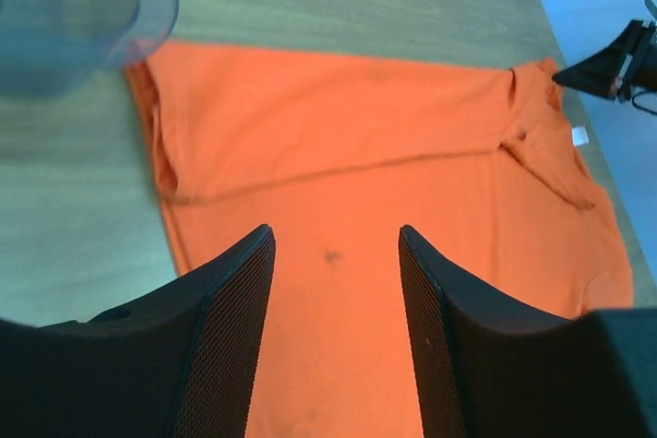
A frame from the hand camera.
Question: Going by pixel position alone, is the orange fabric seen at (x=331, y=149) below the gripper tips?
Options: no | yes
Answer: no

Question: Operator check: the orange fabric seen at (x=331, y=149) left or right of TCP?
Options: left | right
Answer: left

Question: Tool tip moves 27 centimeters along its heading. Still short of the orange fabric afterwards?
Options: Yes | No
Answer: No

